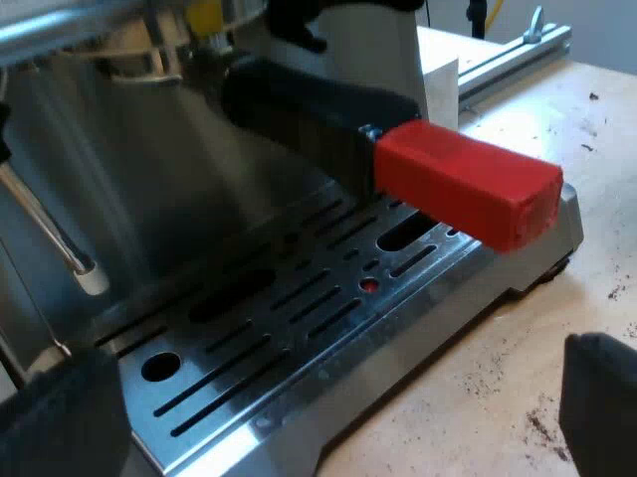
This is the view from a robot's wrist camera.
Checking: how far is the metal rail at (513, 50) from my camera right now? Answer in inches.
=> 25.6 in
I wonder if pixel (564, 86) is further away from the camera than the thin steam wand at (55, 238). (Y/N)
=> Y
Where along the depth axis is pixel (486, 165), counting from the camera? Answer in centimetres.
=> 15.2 cm
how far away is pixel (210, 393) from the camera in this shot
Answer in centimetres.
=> 27.8 cm
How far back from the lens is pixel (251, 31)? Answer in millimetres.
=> 318 mm
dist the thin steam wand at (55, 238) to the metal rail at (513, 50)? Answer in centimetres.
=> 53.2 cm
